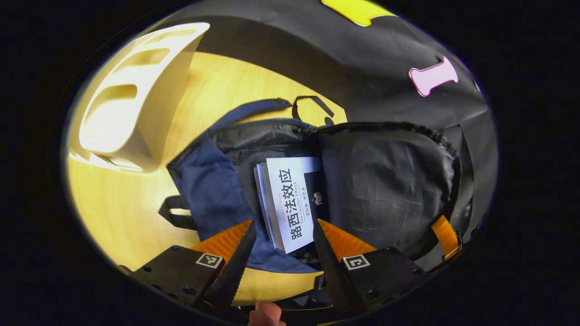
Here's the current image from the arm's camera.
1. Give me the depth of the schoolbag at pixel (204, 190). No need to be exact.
18 cm.
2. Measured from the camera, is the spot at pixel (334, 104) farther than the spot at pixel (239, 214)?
Yes.
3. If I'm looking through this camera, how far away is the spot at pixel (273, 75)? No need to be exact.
35 cm.
